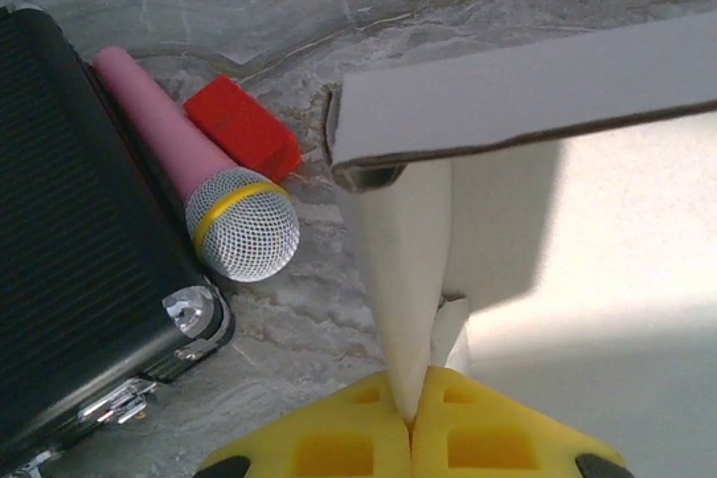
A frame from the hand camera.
Guess how far the black case seen at (52, 233) is from the lens.
0.213 metres
Sideways distance, fingertips to the black case seen at (52, 233)?
left by 0.148 metres
